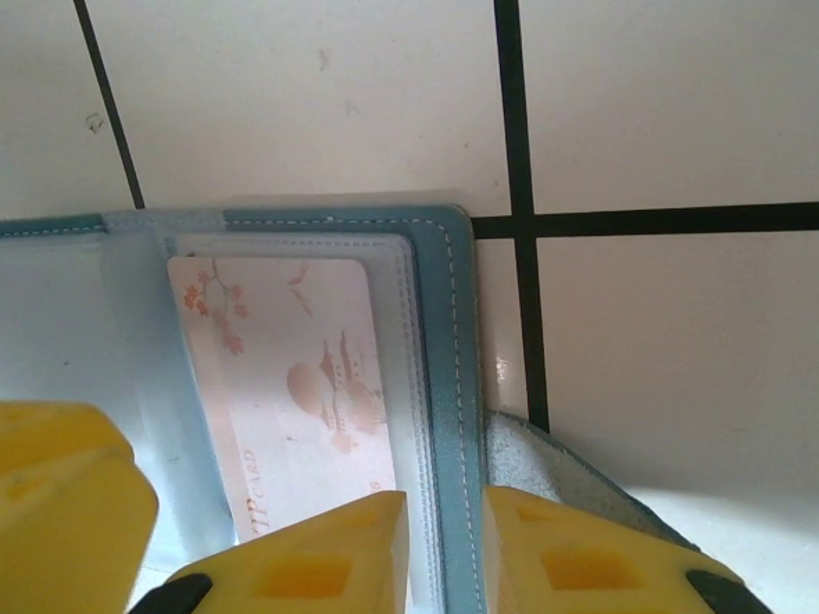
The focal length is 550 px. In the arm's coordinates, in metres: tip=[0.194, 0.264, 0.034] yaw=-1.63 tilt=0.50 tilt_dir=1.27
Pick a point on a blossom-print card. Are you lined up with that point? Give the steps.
Blossom-print card: pixel (276, 329)
Spot straight below the gripper: (492, 454)
Offset right in the image ≈ -0.047 m
Offset up in the image ≈ 0.021 m
Image right, in the arm's axes = (cos(yaw), sin(yaw)) = (cos(-1.63), sin(-1.63)) = (-0.059, -0.998)
Image up, in the arm's axes = (-sin(yaw), cos(yaw)) = (0.998, -0.059)
Move = offset right · image right + offset up · image up = -0.047 · (-0.059, -0.998) + 0.021 · (0.998, -0.059) = (0.024, 0.046) m
New position = tip + move = (0.194, 0.264) + (0.024, 0.046) = (0.218, 0.310) m
Length of the move = √(0.024² + 0.046²) = 0.052 m
Lined up (within 0.02 m)? 0.052 ≥ 0.02, so no
